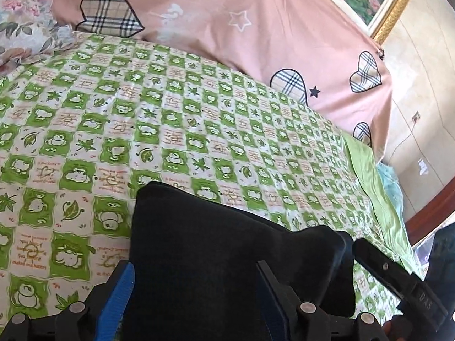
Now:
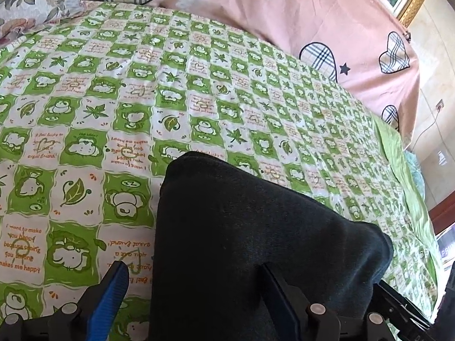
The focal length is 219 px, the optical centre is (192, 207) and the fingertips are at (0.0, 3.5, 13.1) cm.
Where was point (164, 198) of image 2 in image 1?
[136, 218]
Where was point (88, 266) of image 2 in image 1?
[82, 265]
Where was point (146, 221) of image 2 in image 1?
[125, 233]
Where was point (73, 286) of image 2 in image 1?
[71, 279]
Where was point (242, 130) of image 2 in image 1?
[206, 159]
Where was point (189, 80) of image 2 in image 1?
[164, 115]
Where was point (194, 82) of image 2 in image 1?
[168, 117]
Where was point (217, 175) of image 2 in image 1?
[177, 201]
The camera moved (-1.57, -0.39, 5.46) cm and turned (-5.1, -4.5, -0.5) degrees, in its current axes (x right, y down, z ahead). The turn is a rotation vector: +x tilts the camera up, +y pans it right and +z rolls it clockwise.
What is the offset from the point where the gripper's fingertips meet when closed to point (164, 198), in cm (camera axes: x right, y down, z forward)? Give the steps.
Same point in image 1: (136, 218)
Lens distortion: small
With the camera's turn undone = (136, 218) rotated by (5.1, 4.5, 0.5) degrees = (154, 198)
Shift in x = 154 − 164 = -10 px
Pixels from centre = 154 − 192 = -38 px
Depth = (focal length × move right − pixels from centre × move ahead) / shift = (219 × (-1.57) − (-38) × 5.46) / (-10) = (-343.83 − (-207.48)) / (-10) = -136.35 / (-10) = 13.6 cm
Right of the camera = (x − centre x) × depth / focal length = (164 − 192) × 13.6 / 219 = -1.7 cm
Down from the camera = (y − centre y) × depth / focal length = (198 − 207) × 13.6 / 219 = -0.6 cm
From the fingertips = (right, down, depth) − fingertips = (-1.7, -0.6, 13.6) − (0.0, 3.5, 13.1) = (-1.7, -4.1, 0.5) cm
Between the fingers? no
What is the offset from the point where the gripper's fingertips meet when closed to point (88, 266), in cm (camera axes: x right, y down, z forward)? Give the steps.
Same point in image 1: (82, 265)
Lens distortion: too large to triangulate
Depth by eye ≈ 12.7 cm
Right of the camera ≈ -6.7 cm
Down from the camera ≈ 3.9 cm
From the fingertips = (right, down, depth) − fingertips = (-6.7, 3.9, 12.7) − (0.0, 3.5, 13.1) = (-6.7, 0.4, -0.4) cm
Between the fingers? no
